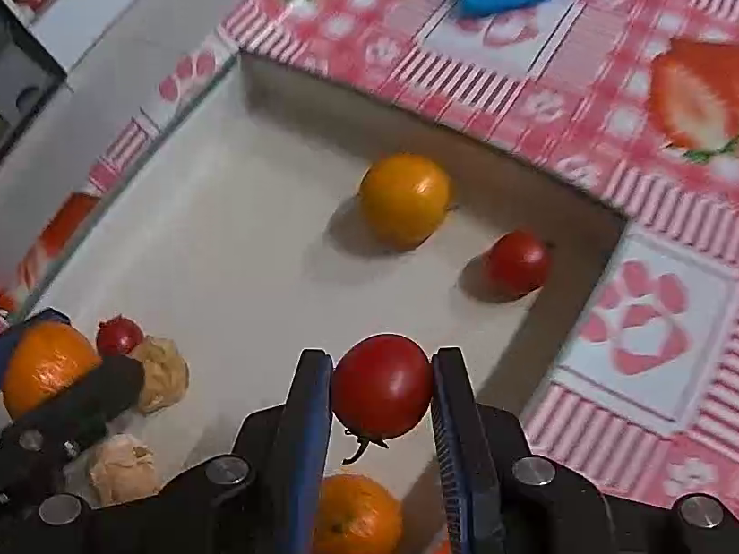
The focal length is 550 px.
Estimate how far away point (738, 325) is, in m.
0.175
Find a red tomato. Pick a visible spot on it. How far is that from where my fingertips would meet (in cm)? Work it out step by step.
Where the fingertips would meet: at (386, 375), depth ≈ 12.9 cm
Red tomato: at (517, 263), depth ≈ 19.4 cm
Forward = object depth − fingertip depth = 19.4 − 12.9 = 6.5 cm
Right of the fingertips ≈ 4.8 cm
Down from the fingertips ≈ -2.2 cm
Distance = √(forward² + right² + down²) = √(6.5² + 4.8² + (-2.2)²) = 8.4 cm
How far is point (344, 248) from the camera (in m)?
0.235
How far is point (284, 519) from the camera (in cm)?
7.0
